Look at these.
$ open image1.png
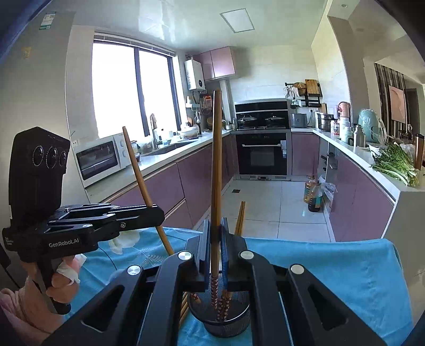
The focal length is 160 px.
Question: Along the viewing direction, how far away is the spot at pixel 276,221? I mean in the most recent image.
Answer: Roughly 150 centimetres from the viewpoint.

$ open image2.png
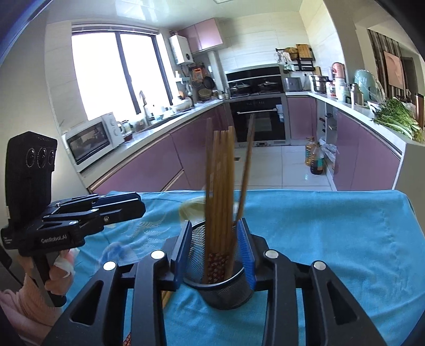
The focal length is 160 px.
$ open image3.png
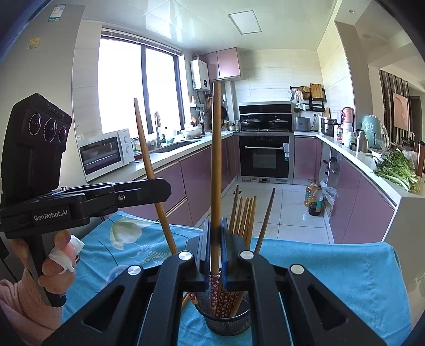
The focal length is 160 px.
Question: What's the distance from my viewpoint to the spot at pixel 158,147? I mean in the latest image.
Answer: Roughly 159 centimetres.

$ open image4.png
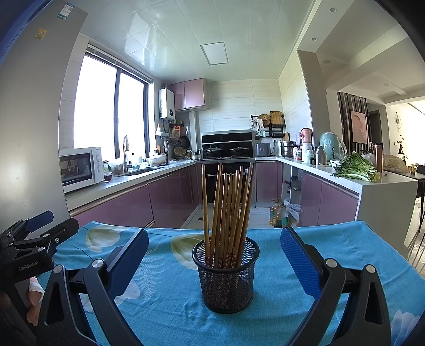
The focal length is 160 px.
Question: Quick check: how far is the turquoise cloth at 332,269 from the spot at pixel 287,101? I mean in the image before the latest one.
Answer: It comes to 263 centimetres.

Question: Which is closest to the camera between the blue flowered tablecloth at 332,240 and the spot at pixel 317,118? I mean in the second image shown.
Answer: Going with the blue flowered tablecloth at 332,240.

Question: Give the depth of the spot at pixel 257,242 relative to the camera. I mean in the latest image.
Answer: I'd estimate 35 centimetres.

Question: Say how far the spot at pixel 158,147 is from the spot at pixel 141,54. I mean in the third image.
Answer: That's roughly 124 centimetres.

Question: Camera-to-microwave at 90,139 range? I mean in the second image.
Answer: Roughly 73 centimetres from the viewpoint.

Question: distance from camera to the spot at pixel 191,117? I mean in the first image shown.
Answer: I'd estimate 229 centimetres.

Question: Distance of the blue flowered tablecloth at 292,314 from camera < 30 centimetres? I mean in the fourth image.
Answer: yes

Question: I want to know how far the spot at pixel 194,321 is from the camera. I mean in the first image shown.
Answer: The spot at pixel 194,321 sits about 20 centimetres away.

